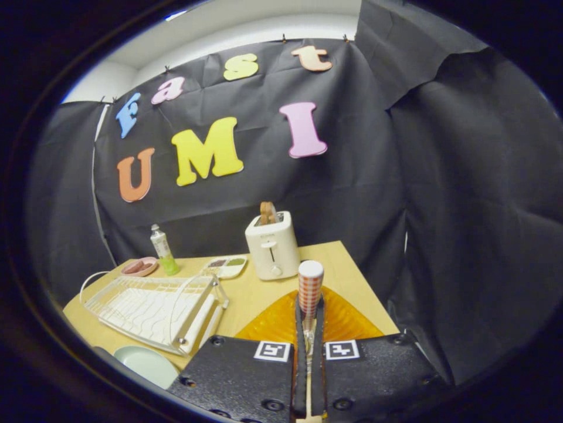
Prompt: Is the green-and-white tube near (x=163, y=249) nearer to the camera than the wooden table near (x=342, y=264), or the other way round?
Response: Should be the wooden table.

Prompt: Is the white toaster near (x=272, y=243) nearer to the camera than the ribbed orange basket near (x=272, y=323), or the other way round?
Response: Should be the ribbed orange basket.

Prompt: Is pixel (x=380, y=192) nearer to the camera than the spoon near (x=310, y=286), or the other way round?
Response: Should be the spoon near (x=310, y=286).

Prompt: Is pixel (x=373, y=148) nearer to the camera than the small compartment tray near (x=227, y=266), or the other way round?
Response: Should be the small compartment tray near (x=227, y=266).

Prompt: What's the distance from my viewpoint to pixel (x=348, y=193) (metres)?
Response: I'd estimate 0.800 m.

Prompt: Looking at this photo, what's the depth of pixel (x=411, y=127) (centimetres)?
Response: I'd estimate 53.4 cm.

